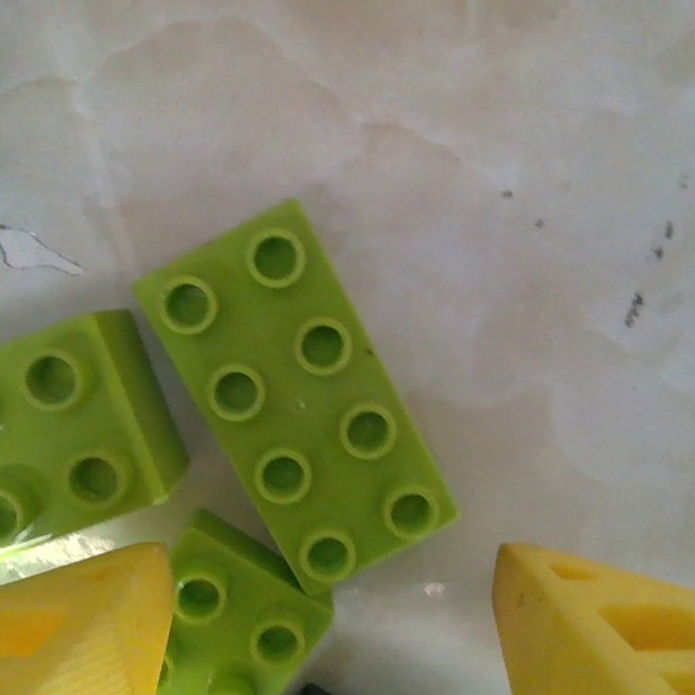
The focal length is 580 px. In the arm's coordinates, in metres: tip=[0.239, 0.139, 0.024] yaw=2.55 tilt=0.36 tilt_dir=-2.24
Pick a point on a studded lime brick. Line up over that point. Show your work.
Studded lime brick: pixel (248, 627)
Going straight down, the gripper lands at: (334, 563)
Gap right in the picture ≈ -0.015 m
Gap up in the picture ≈ -0.012 m
Picture right, in the arm's axes = (cos(yaw), sin(yaw)) = (cos(2.55), sin(2.55)) = (-0.830, 0.558)
Picture up, in the arm's axes = (-sin(yaw), cos(yaw)) = (-0.558, -0.830)
Move = gap right × picture right + gap up × picture up = -0.015 × (-0.830, 0.558) + (-0.012) × (-0.558, -0.830) = (0.019, 0.002) m
Target = tip + move = (0.239, 0.139) + (0.019, 0.002) = (0.258, 0.141) m
Length of the move = √(0.019² + 0.002²) = 0.019 m
Lined up before moving (within 0.02 m)? 0.019 < 0.02, so yes
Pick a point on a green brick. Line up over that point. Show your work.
Green brick: pixel (254, 319)
Going straight down, the gripper lands at: (334, 563)
Gap right in the picture ≈ -0.012 m
Gap up in the picture ≈ 0.041 m
Picture right, in the arm's axes = (cos(yaw), sin(yaw)) = (cos(2.55), sin(2.55)) = (-0.830, 0.558)
Picture up, in the arm's axes = (-sin(yaw), cos(yaw)) = (-0.558, -0.830)
Move = gap right × picture right + gap up × picture up = -0.012 × (-0.830, 0.558) + 0.041 × (-0.558, -0.830) = (-0.013, -0.041) m
Target = tip + move = (0.239, 0.139) + (-0.013, -0.041) = (0.226, 0.098) m
Length of the move = √((-0.013)² + (-0.041)²) = 0.043 m
Lined up before moving (within 0.02 m)? 0.043 ≥ 0.02, so no
